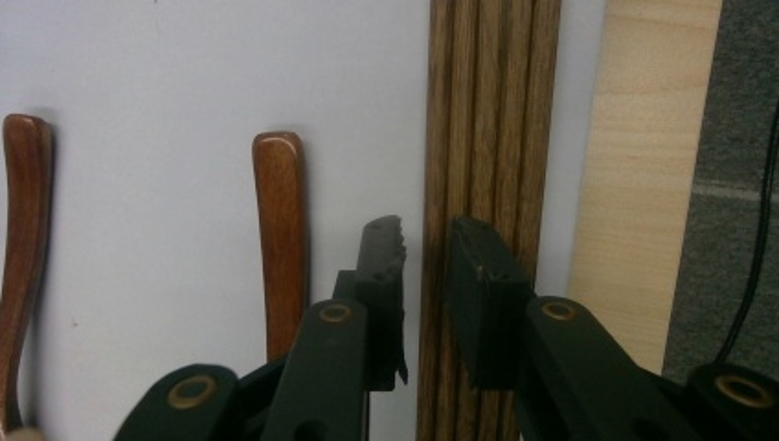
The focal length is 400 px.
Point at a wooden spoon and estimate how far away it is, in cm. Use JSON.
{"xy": [276, 151], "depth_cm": 12.2}
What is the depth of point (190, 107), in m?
0.14
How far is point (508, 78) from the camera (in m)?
0.11
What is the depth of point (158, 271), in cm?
13.9
